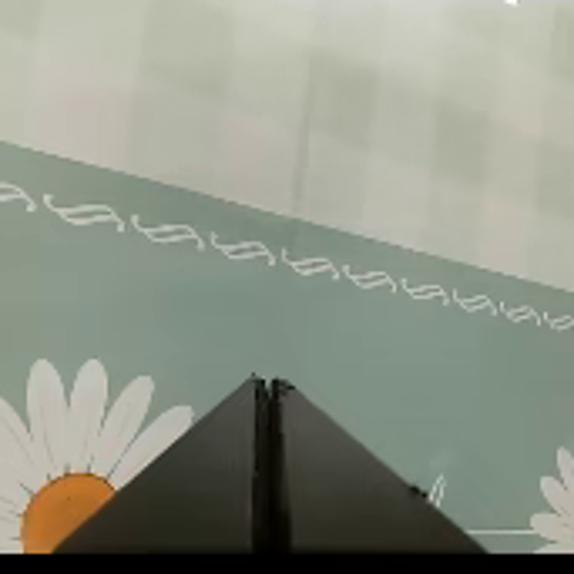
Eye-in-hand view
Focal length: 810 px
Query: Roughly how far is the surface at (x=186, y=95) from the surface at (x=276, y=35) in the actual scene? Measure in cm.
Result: Close to 5.3 centimeters.
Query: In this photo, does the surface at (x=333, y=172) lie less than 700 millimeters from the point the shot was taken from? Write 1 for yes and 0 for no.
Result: 1
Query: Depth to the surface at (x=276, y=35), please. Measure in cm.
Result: Maybe 34.3 centimeters.
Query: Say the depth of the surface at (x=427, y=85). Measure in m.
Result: It's roughly 0.390 meters from the lens.
